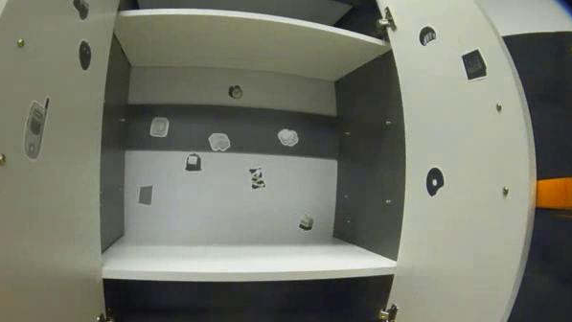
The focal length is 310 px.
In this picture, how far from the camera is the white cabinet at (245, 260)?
0.451 m or so.

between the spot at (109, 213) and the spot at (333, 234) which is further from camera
The spot at (333, 234) sits farther back.

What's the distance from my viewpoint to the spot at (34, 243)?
It's about 0.156 m away.

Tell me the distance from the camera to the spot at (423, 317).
Somewhere near 0.356 m.

